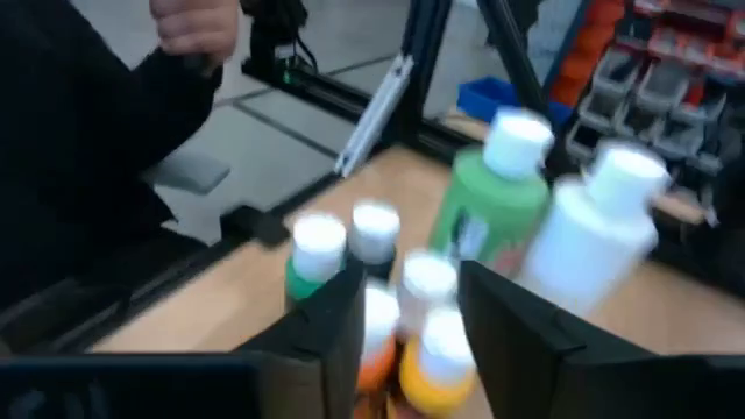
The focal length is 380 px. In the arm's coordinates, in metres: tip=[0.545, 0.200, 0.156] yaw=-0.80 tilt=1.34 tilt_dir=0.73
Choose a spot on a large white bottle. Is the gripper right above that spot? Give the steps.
Large white bottle: at (596, 239)
Going straight down, the gripper lands: below the image
Offset right in the image ≈ 0.096 m
Offset up in the image ≈ 0.057 m
Image right, in the arm's axes = (cos(yaw), sin(yaw)) = (cos(-0.80), sin(-0.80)) = (0.697, -0.717)
Image up, in the arm's axes = (-sin(yaw), cos(yaw)) = (0.717, 0.697)
Move = offset right × image right + offset up × image up = 0.096 × (0.697, -0.717) + 0.057 × (0.717, 0.697) = (0.108, -0.029) m
Target = tip + move = (0.545, 0.200) + (0.108, -0.029) = (0.653, 0.171) m
Distance to move = √(0.108² + (-0.029)²) = 0.112 m
Lined up (within 0.02 m)? 0.112 ≥ 0.02, so no
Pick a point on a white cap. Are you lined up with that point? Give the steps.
White cap: at (520, 135)
Going straight down, the gripper lands: below the image
Offset right in the image ≈ 0.054 m
Offset up in the image ≈ 0.083 m
Image right, in the arm's axes = (cos(yaw), sin(yaw)) = (cos(-0.80), sin(-0.80)) = (0.697, -0.717)
Image up, in the arm's axes = (-sin(yaw), cos(yaw)) = (0.717, 0.697)
Move = offset right × image right + offset up × image up = 0.054 × (0.697, -0.717) + 0.083 × (0.717, 0.697) = (0.097, 0.019) m
Target = tip + move = (0.545, 0.200) + (0.097, 0.019) = (0.642, 0.219) m
Distance to move = √(0.097² + 0.019²) = 0.099 m
Lined up (within 0.02 m)? 0.099 ≥ 0.02, so no
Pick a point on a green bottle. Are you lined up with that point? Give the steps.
Green bottle: at (495, 201)
Going straight down, the gripper lands: below the image
Offset right in the image ≈ 0.050 m
Offset up in the image ≈ 0.071 m
Image right, in the arm's axes = (cos(yaw), sin(yaw)) = (cos(-0.80), sin(-0.80)) = (0.697, -0.717)
Image up, in the arm's axes = (-sin(yaw), cos(yaw)) = (0.717, 0.697)
Move = offset right × image right + offset up × image up = 0.050 × (0.697, -0.717) + 0.071 × (0.717, 0.697) = (0.086, 0.014) m
Target = tip + move = (0.545, 0.200) + (0.086, 0.014) = (0.631, 0.214) m
Distance to move = √(0.086² + 0.014²) = 0.087 m
Lined up (within 0.02 m)? 0.087 ≥ 0.02, so no
